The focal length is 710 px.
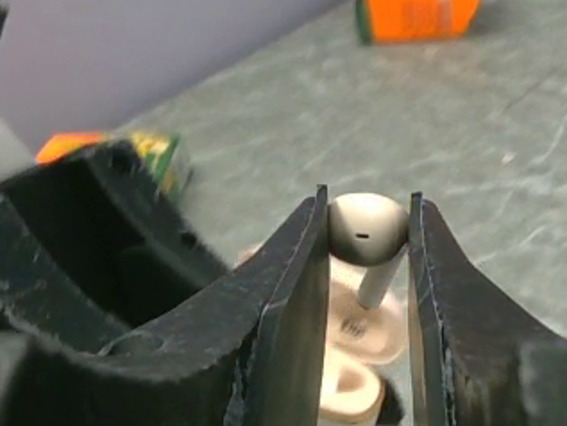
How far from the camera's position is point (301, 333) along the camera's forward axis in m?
0.08

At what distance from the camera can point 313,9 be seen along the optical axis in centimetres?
87.3

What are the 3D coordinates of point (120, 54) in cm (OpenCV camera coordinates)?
(-16.4, -16.2, 73.3)

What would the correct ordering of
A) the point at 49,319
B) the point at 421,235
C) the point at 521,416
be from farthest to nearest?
the point at 49,319, the point at 421,235, the point at 521,416

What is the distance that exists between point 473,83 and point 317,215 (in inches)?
23.68

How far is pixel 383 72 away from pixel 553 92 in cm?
17.7

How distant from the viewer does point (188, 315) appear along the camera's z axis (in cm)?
8.9

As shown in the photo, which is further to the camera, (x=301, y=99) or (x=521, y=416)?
(x=301, y=99)

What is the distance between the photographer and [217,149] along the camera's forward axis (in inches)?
26.82

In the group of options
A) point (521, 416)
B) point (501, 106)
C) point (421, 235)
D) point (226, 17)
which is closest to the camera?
point (521, 416)

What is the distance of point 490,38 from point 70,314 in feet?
2.14

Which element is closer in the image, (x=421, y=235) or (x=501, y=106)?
(x=421, y=235)

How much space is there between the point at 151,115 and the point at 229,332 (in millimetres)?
679

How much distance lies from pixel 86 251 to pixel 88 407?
0.642 ft

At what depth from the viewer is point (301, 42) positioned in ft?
2.61

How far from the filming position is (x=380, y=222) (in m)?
0.13

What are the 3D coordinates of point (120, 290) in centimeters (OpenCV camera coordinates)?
(-4.9, 2.3, 23.2)

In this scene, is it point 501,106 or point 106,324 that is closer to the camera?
point 106,324

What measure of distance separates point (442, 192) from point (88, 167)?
1.357ft

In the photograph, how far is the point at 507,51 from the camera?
71.8 cm

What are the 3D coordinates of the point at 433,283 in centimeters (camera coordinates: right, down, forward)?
(2.0, 1.0, 9.6)

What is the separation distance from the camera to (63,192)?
222 mm

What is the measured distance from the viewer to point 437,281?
9.6 centimetres
